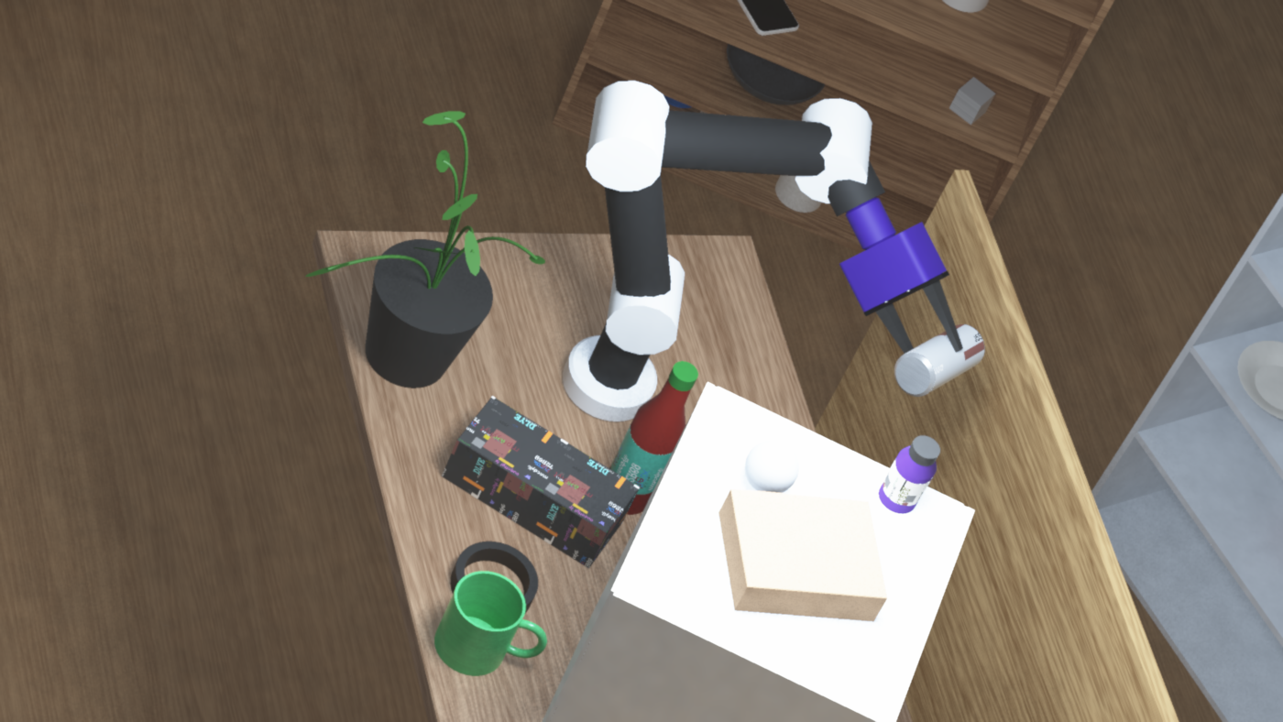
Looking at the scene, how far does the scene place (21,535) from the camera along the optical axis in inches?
203.93

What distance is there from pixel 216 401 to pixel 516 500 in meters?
1.25

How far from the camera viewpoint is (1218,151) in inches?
253.97

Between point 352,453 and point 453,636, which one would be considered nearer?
point 453,636

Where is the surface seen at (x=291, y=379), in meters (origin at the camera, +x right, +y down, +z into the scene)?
(-0.513, 0.028, 5.503)

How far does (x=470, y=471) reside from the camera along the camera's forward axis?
4.29 meters

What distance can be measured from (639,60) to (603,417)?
1571mm

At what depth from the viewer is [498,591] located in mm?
4157

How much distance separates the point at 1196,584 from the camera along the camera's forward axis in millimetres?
5774

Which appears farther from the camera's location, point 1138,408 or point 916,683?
point 1138,408

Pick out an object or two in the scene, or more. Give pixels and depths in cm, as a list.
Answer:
- box (802,555): 378.4 cm
- can (937,361): 433.4 cm

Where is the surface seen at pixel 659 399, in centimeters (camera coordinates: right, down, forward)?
(2.0, 4.4, 424.8)

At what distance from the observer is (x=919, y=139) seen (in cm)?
599.5

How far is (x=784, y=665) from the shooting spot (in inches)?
147.34

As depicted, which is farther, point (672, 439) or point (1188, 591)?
point (1188, 591)

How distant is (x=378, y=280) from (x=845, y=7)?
1.57 m

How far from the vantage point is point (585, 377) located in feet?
14.55

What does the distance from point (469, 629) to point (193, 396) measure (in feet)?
4.70
